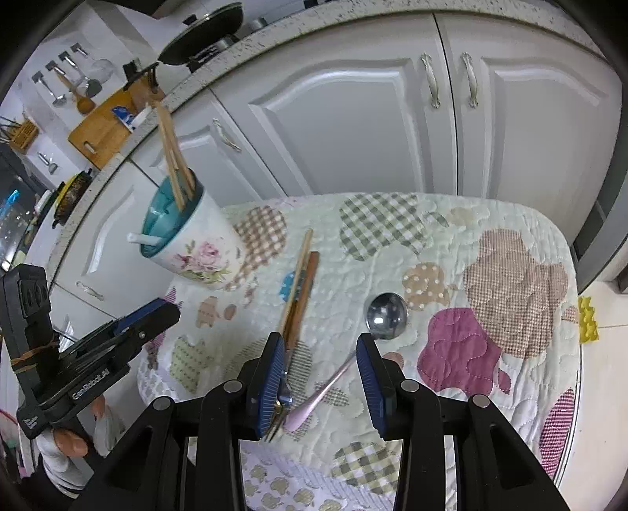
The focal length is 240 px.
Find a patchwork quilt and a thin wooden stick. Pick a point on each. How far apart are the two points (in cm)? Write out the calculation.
Patchwork quilt: pixel (482, 274), depth ≈ 19.0 cm
Thin wooden stick: pixel (313, 263), depth ≈ 27.2 cm
Gap in the image plane ≈ 16.2 cm
Depth gap = 27.2 − 19.0 = 8.2 cm
Straight-line distance = √(gap in the image plane² + depth gap²) = √(16.2² + 8.2²) = 18.2 cm
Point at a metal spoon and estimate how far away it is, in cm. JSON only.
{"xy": [387, 311], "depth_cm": 19.5}
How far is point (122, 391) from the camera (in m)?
0.551
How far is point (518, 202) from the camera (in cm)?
41.6
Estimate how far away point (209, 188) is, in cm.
66.2
